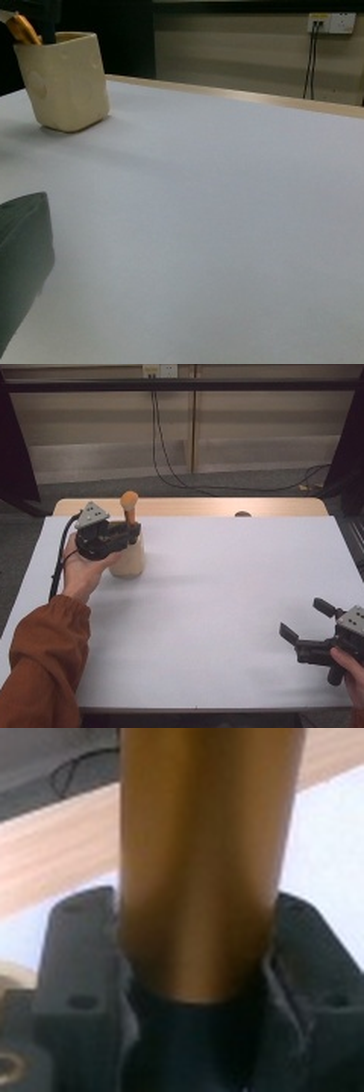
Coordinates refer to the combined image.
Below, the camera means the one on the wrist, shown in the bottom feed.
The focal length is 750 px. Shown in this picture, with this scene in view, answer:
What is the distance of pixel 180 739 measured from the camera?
0.075 m

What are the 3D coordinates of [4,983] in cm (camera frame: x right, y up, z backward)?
(-3.5, -1.5, -14.5)

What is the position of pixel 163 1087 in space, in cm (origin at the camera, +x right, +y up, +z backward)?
(-0.3, -2.1, -9.0)

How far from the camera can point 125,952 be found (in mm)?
89

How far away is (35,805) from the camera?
167.1cm

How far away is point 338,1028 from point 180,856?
2.4cm

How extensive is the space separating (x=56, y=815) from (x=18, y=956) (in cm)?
15.5

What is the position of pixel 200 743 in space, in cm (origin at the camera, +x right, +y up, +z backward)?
(0.2, 1.7, -7.5)

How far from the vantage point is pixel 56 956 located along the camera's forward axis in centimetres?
8.6

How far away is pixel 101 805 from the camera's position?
0.458m

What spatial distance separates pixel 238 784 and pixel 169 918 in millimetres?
17

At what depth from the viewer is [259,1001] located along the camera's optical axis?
9.0cm

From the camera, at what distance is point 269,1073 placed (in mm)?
88

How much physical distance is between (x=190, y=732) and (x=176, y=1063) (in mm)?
39

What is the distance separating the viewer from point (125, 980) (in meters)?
0.086

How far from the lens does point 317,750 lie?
1.793 ft
